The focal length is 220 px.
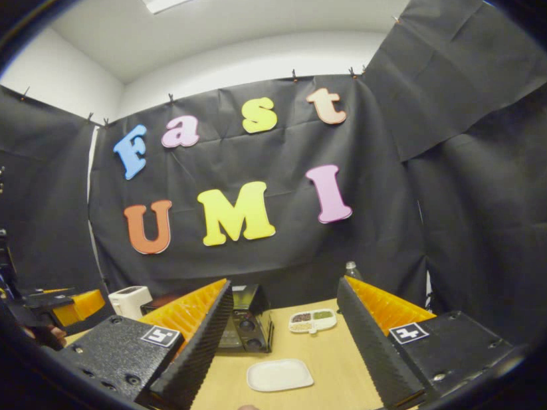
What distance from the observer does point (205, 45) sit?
151.1cm

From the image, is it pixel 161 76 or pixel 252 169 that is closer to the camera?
pixel 252 169

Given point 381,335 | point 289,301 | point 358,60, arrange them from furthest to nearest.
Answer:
point 358,60 > point 289,301 > point 381,335

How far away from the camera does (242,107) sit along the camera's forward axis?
1155 mm

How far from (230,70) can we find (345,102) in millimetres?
1029

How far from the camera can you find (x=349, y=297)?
0.396 feet

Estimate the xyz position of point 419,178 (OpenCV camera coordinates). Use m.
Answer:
(0.723, -0.144, 0.877)

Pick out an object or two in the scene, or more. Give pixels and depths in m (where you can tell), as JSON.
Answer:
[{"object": "empty white plate", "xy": [279, 375]}, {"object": "oven", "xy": [252, 318], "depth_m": 0.455}]

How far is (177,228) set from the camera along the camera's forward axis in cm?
101.0

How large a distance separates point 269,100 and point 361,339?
1.344 metres

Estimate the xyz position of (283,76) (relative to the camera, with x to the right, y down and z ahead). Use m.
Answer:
(0.062, -1.068, 1.297)

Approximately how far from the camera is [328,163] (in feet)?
3.415

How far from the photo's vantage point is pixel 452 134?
1.888 feet

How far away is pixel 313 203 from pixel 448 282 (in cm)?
82.2

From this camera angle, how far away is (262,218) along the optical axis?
1023mm

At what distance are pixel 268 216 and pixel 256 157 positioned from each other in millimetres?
356

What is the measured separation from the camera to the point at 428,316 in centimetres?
7.4
